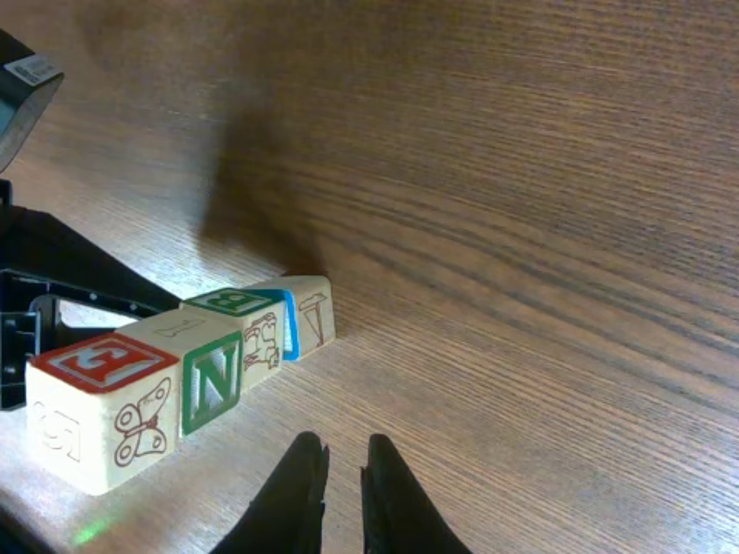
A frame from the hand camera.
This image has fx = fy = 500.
Prompt: The point at (385, 119) is how far from the camera in metres?
Response: 0.202

Prompt: Which one is farther, camera-wise: the point at (598, 502) or the point at (236, 236)?
Response: point at (236, 236)

Prompt: What distance is there between the point at (236, 236) and the point at (353, 293) in metres?
Response: 0.068

Prompt: What's the z-distance of the point at (353, 293) from the camera in metres?
Response: 0.221

